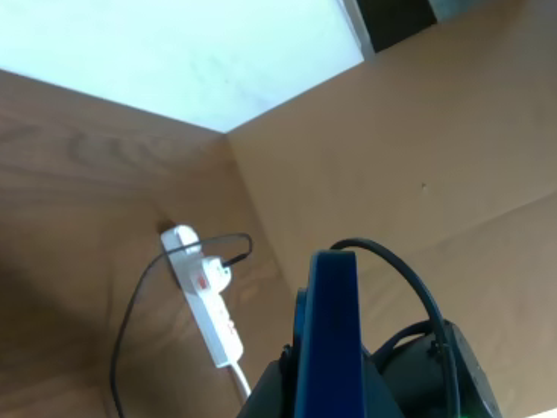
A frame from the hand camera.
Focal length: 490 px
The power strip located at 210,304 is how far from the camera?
71.6 centimetres

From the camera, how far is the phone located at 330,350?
7.6 centimetres

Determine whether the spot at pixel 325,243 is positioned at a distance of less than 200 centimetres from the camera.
Yes

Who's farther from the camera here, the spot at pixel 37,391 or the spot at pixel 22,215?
The spot at pixel 22,215

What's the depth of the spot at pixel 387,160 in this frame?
103.4 centimetres

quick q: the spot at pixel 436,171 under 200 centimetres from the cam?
Yes

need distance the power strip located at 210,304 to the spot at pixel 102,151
25.6 centimetres

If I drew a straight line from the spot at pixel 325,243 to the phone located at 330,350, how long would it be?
101.4 centimetres

